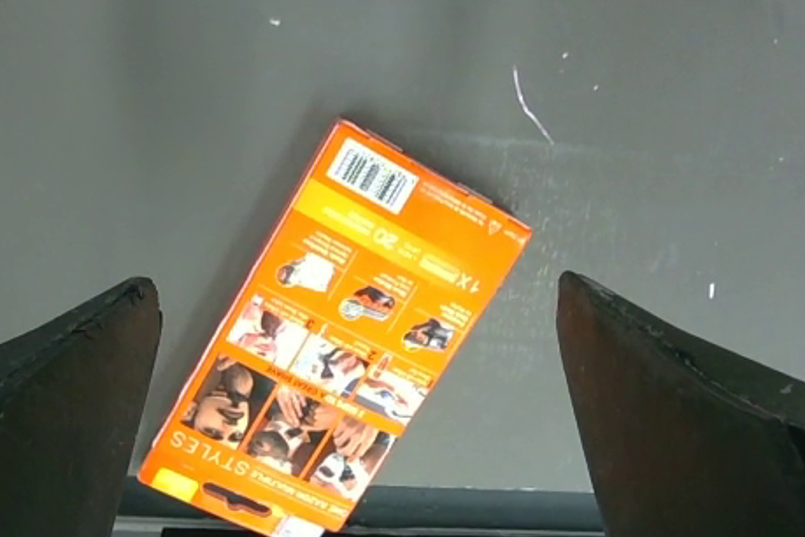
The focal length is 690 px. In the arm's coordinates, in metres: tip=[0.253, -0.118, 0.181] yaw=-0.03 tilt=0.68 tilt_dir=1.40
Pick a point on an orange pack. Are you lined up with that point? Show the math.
Orange pack: pixel (386, 257)
Spot straight below the gripper: (322, 183)
Error right in the image ~ 0.028 m
Error up in the image ~ -0.033 m
Image right, in the arm's axes = (cos(yaw), sin(yaw)) = (cos(-0.03), sin(-0.03)) = (1.000, -0.030)
Image up, in the arm's axes = (-sin(yaw), cos(yaw)) = (0.030, 1.000)
Move = error right * image right + error up * image up = 0.028 * (1.000, -0.030) + (-0.033) * (0.030, 1.000) = (0.027, -0.034) m
Goal = tip + move = (0.253, -0.118) + (0.027, -0.034) = (0.280, -0.152) m
Distance to move = sqrt(0.027**2 + (-0.034)**2) = 0.043 m
Lined up (within 0.02 m)? 0.043 >= 0.02, so no
